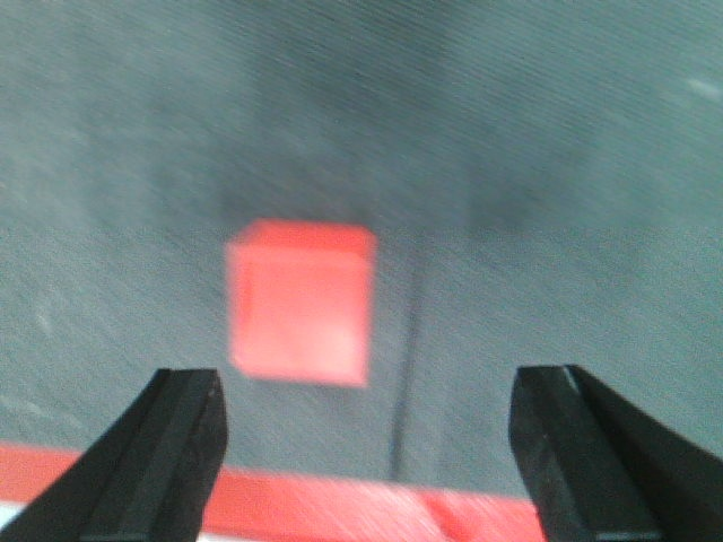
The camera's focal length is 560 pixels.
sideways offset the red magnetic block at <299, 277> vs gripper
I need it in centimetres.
1.5 centimetres to the left
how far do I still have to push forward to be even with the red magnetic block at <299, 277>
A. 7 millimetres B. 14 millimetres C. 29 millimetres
C
